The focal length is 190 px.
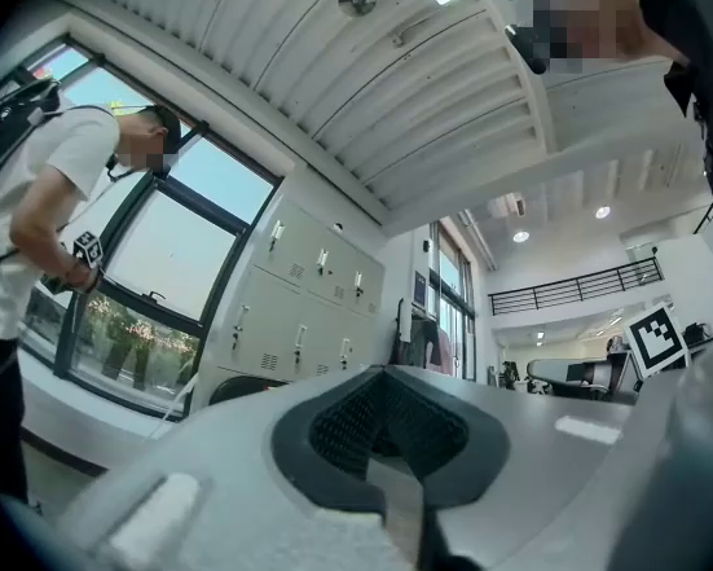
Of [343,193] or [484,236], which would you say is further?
[484,236]

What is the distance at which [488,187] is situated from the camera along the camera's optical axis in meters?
1.413

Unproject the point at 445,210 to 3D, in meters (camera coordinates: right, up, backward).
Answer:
(0.923, 0.782, -1.812)

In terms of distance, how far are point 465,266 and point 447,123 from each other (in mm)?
5518

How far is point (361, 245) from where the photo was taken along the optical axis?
80.92 inches

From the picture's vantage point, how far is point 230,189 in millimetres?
1457

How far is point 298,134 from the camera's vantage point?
1.504 metres

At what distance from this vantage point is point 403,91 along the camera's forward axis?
1059mm

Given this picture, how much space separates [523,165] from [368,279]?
1.654 m

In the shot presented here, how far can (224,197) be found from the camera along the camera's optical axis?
1.416 m

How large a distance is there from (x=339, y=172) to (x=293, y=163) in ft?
1.622

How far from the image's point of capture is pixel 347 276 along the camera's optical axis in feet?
3.989

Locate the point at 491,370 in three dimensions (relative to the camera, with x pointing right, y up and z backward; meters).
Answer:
(3.945, -2.655, -4.844)

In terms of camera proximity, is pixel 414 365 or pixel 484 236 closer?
pixel 414 365

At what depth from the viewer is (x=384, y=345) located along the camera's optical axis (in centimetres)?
202.2

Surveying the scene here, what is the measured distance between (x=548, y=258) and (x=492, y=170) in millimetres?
6170

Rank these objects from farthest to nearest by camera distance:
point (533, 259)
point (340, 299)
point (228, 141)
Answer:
point (533, 259) → point (228, 141) → point (340, 299)

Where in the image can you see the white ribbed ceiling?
(348,75)
